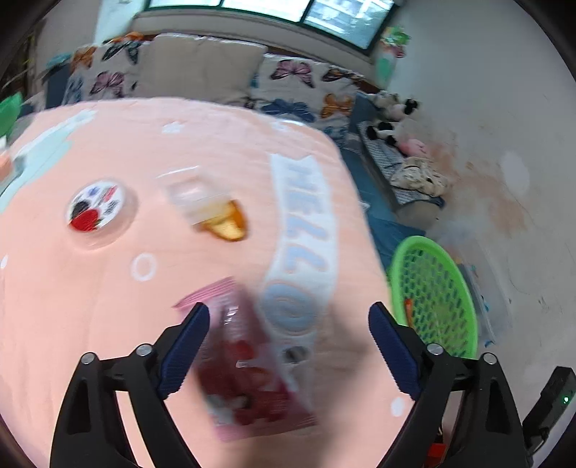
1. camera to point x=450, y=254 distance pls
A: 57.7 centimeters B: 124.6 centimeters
A
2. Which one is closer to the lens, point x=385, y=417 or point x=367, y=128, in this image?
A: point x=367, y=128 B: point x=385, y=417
B
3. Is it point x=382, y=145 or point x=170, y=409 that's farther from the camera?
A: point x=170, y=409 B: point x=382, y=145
B
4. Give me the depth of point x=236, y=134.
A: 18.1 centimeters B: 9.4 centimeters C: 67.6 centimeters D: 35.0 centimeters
D
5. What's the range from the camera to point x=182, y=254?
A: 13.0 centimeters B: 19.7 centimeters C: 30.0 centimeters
B
